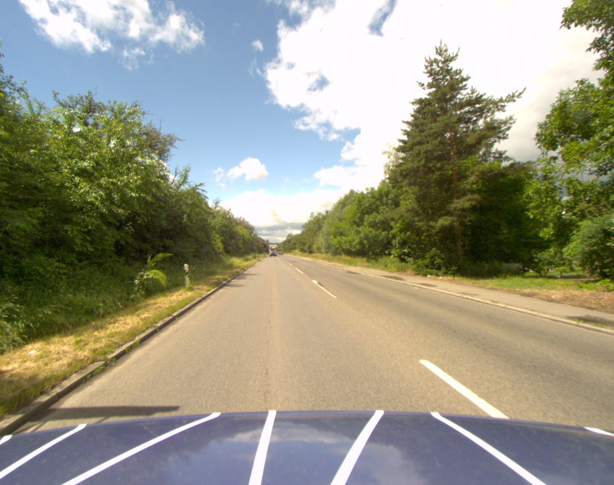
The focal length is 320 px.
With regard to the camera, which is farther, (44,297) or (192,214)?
(192,214)

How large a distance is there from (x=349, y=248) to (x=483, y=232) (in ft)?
63.6

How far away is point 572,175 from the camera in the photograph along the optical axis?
12357mm

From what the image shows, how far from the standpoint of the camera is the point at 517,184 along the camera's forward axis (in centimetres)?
1960

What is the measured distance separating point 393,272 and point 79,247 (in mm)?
18314

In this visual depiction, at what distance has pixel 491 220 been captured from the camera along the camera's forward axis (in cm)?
2032

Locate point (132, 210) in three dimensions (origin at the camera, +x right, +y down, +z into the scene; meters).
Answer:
(-7.80, -1.42, 13.36)

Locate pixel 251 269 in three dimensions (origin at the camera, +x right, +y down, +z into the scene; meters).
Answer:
(-5.03, 2.41, 27.51)

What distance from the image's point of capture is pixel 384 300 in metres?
10.6

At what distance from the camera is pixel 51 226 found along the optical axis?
30.9ft

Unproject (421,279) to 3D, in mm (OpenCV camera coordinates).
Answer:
(6217, 2054, 18306)

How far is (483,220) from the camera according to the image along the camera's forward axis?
2000cm

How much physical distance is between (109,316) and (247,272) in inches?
626

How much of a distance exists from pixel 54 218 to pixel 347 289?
11189 millimetres

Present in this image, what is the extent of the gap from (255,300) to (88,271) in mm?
7254

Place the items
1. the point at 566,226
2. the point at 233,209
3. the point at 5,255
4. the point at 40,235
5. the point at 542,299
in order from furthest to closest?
1. the point at 233,209
2. the point at 566,226
3. the point at 542,299
4. the point at 40,235
5. the point at 5,255

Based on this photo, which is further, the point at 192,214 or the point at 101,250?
the point at 192,214

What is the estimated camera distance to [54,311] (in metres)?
6.64

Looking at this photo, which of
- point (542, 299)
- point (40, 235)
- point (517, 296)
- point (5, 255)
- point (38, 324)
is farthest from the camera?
point (517, 296)

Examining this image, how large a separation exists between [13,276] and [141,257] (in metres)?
12.6

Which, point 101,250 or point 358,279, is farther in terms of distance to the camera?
point 358,279

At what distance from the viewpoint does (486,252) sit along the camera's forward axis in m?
22.7

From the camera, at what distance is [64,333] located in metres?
6.00
